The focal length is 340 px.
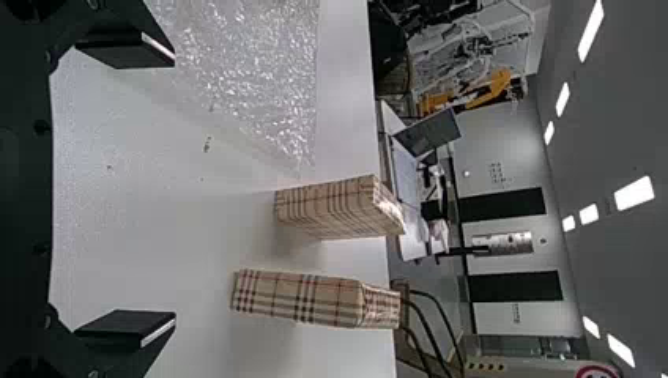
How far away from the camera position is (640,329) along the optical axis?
4784mm

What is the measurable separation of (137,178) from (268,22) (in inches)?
9.62

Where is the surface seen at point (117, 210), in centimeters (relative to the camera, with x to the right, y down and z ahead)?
(-12.5, 1.3, 19.1)

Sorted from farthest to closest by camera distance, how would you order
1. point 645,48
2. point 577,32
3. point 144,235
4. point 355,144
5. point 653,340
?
1. point 577,32
2. point 653,340
3. point 645,48
4. point 355,144
5. point 144,235

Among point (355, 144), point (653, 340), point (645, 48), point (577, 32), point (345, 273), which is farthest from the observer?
point (577, 32)

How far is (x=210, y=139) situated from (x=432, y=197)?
135.7 cm

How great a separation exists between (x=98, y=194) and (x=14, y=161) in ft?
0.371

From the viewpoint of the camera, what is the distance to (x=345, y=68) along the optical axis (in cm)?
60.5

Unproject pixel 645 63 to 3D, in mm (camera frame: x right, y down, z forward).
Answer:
(3305, -1339, 3677)

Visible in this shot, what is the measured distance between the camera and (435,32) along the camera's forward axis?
469.3 cm

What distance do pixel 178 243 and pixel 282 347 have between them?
0.150m

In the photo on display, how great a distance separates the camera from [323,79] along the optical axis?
507mm

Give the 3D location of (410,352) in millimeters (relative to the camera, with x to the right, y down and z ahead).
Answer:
(373, 865, 1787)

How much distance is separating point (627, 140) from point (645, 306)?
2.219 meters

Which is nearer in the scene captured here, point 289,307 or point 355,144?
point 289,307

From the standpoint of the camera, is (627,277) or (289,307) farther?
(627,277)

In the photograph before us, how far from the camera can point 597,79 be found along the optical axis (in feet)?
16.268

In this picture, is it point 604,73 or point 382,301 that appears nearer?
point 382,301

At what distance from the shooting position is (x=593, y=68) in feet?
16.612

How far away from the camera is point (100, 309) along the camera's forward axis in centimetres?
17.5

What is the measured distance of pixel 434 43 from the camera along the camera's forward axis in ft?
15.564

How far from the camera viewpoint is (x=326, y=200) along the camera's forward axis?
0.307 m

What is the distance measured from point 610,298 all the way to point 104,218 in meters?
7.515
